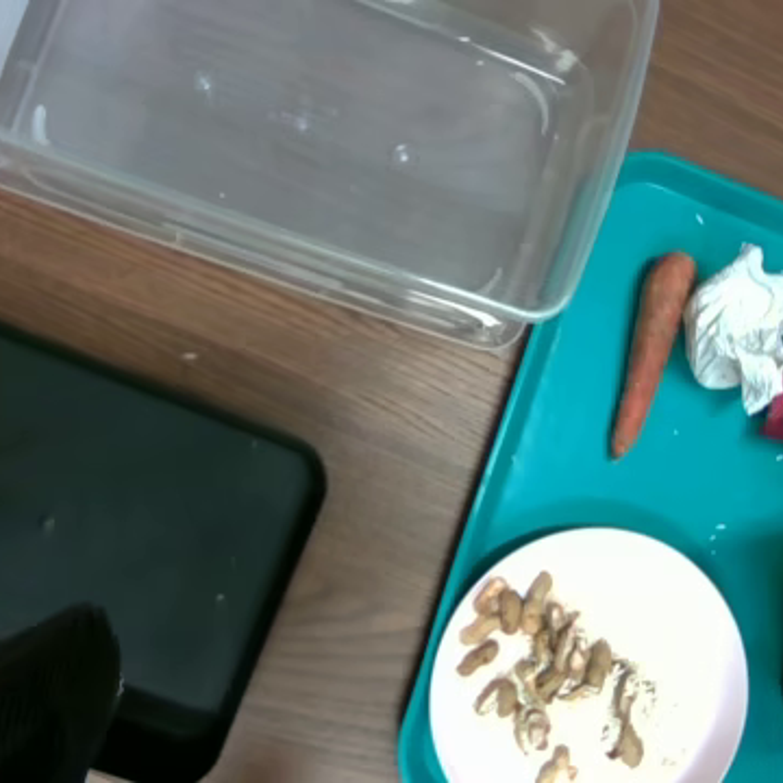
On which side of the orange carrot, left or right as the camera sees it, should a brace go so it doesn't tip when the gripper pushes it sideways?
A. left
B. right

B. right

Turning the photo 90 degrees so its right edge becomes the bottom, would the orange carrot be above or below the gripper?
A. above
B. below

B. below

